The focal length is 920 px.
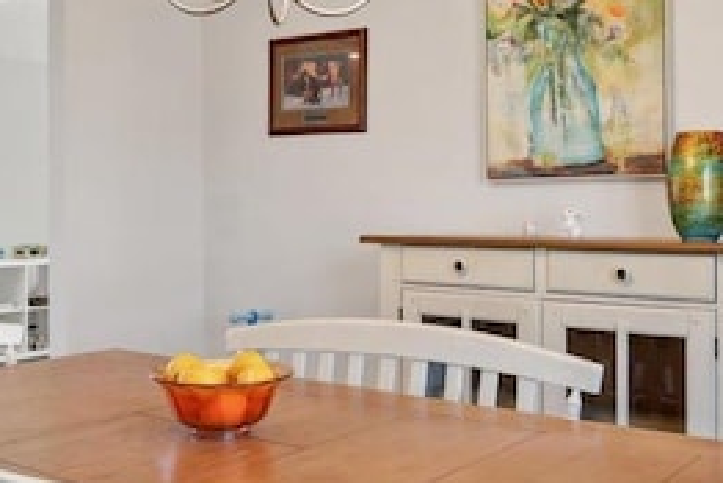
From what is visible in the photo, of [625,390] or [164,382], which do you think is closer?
[164,382]

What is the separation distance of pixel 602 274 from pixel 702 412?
426 millimetres

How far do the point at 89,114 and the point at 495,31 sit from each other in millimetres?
1597

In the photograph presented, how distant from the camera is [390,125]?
3.37m

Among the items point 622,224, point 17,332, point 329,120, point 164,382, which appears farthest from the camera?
point 329,120

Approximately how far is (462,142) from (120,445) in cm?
195

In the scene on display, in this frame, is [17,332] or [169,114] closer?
[17,332]

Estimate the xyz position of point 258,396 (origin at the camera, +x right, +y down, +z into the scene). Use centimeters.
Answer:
(-18, 26, 156)

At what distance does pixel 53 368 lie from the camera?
2.20 m

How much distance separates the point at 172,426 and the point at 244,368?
206mm

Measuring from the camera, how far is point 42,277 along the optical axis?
6.97 meters

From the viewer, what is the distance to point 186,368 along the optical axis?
1.57 m

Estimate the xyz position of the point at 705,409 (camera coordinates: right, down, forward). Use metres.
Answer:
(0.85, 0.42, 2.30)

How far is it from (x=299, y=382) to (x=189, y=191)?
204 centimetres

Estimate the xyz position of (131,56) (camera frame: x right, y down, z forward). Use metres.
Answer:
(-0.94, -0.75, 3.70)

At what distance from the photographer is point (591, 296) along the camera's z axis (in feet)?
8.25

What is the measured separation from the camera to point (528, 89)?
3.00m

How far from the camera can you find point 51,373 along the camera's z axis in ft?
6.98

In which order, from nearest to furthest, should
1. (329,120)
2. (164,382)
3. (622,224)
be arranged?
(164,382) → (622,224) → (329,120)

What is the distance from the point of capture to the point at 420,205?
330 cm

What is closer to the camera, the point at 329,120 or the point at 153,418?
the point at 153,418

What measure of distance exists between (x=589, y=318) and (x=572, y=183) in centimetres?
59

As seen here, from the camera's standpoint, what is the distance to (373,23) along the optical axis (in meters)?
3.39
